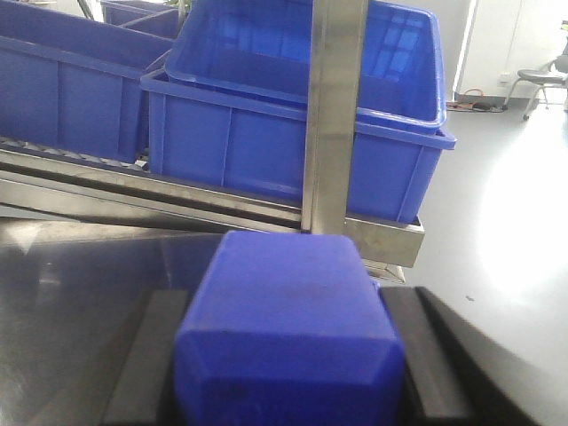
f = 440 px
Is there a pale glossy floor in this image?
yep
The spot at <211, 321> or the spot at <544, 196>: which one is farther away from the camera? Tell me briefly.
The spot at <544, 196> is more distant.
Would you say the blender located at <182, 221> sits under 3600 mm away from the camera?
I can't answer that: there isn't a blender in the photo.
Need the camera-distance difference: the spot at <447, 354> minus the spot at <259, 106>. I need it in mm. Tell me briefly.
I'd say -534 mm.
